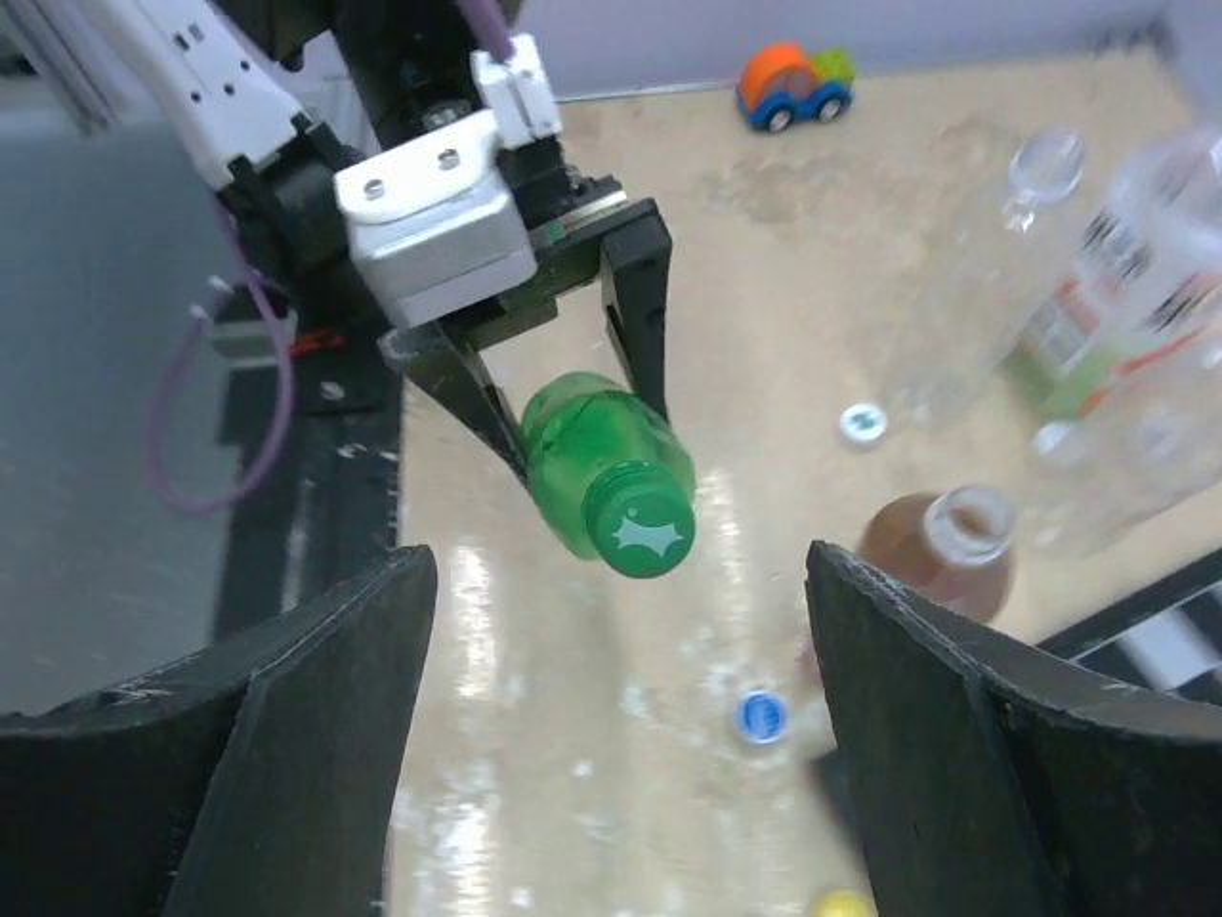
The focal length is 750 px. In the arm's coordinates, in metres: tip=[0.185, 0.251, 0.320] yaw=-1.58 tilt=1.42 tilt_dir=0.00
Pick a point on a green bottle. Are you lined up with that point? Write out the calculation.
Green bottle: pixel (608, 469)
Where the gripper would land if lowered vertically: (637, 788)
Error right in the image ≈ -0.006 m
Error up in the image ≈ 0.056 m
Image right, in the arm's axes = (cos(yaw), sin(yaw)) = (cos(-1.58), sin(-1.58)) = (-0.009, -1.000)
Image up, in the arm's axes = (-sin(yaw), cos(yaw)) = (1.000, -0.009)
Move = error right * image right + error up * image up = -0.006 * (-0.009, -1.000) + 0.056 * (1.000, -0.009) = (0.056, 0.005) m
Goal = tip + move = (0.185, 0.251) + (0.056, 0.005) = (0.241, 0.256) m
Distance to move = sqrt(0.056^2 + 0.005^2) = 0.056 m
Lined up (within 0.02 m)? 0.056 >= 0.02, so no
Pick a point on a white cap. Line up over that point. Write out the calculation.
White cap: pixel (863, 421)
Where the gripper would land if lowered vertically: (637, 788)
Error right in the image ≈ 0.154 m
Error up in the image ≈ 0.229 m
Image right, in the arm's axes = (cos(yaw), sin(yaw)) = (cos(-1.58), sin(-1.58)) = (-0.009, -1.000)
Image up, in the arm's axes = (-sin(yaw), cos(yaw)) = (1.000, -0.009)
Move = error right * image right + error up * image up = 0.154 * (-0.009, -1.000) + 0.229 * (1.000, -0.009) = (0.228, -0.156) m
Goal = tip + move = (0.185, 0.251) + (0.228, -0.156) = (0.413, 0.095) m
Distance to move = sqrt(0.228^2 + (-0.156)^2) = 0.276 m
Lined up before the move (within 0.02 m)? 0.276 >= 0.02, so no
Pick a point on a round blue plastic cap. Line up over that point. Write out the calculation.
Round blue plastic cap: pixel (760, 717)
Where the gripper would land if lowered vertically: (637, 788)
Error right in the image ≈ 0.068 m
Error up in the image ≈ 0.035 m
Image right, in the arm's axes = (cos(yaw), sin(yaw)) = (cos(-1.58), sin(-1.58)) = (-0.009, -1.000)
Image up, in the arm's axes = (-sin(yaw), cos(yaw)) = (1.000, -0.009)
Move = error right * image right + error up * image up = 0.068 * (-0.009, -1.000) + 0.035 * (1.000, -0.009) = (0.034, -0.068) m
Goal = tip + move = (0.185, 0.251) + (0.034, -0.068) = (0.219, 0.183) m
Distance to move = sqrt(0.034^2 + (-0.068)^2) = 0.076 m
Lined up before the move (within 0.02 m)? 0.076 >= 0.02, so no
